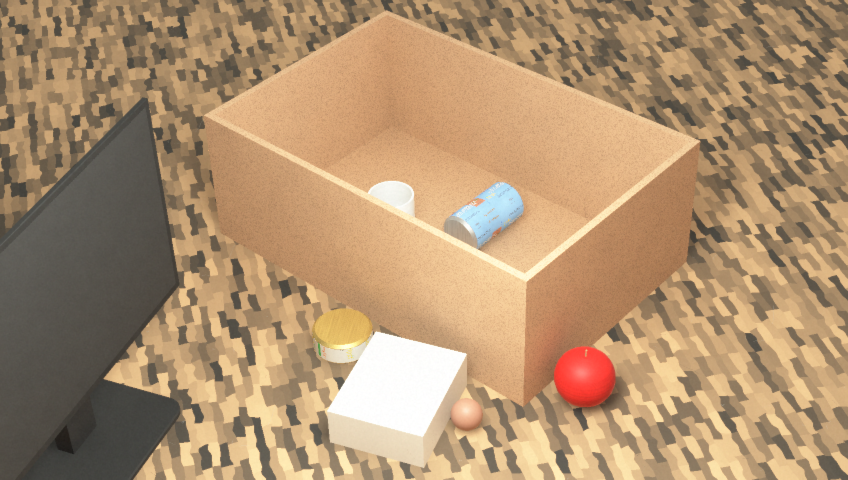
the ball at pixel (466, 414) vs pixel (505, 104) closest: the ball at pixel (466, 414)
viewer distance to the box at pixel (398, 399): 6.1ft
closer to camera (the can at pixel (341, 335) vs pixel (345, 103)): the can at pixel (341, 335)
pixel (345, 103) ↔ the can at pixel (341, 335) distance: 1.6ft
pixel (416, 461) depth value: 6.0ft
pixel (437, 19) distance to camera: 9.0ft
